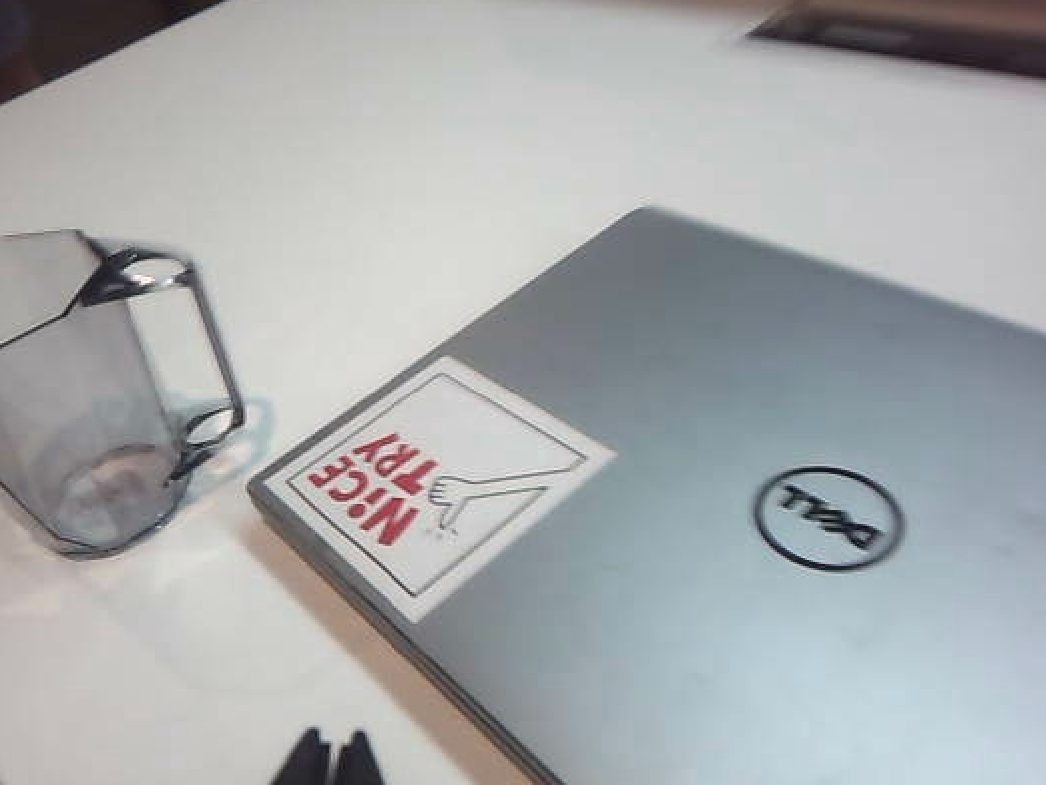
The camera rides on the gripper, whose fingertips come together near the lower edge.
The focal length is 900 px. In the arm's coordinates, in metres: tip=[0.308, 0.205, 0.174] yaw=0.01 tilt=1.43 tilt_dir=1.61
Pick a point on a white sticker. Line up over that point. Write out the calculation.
White sticker: at (435, 475)
Going straight down, the gripper lands: below the image
Offset right in the image: about -0.013 m
Offset up in the image: about 0.181 m
Image right, in the arm's axes = (cos(yaw), sin(yaw)) = (cos(0.01), sin(0.01)) = (1.000, 0.010)
Image up, in the arm's axes = (-sin(yaw), cos(yaw)) = (-0.010, 1.000)
Move = offset right * image right + offset up * image up = -0.013 * (1.000, 0.010) + 0.181 * (-0.010, 1.000) = (-0.015, 0.181) m
Target = tip + move = (0.308, 0.205) + (-0.015, 0.181) = (0.293, 0.386) m
Distance to move = sqrt((-0.015)^2 + 0.181^2) = 0.182 m
Already lined up (within 0.02 m)? 0.182 >= 0.02, so no
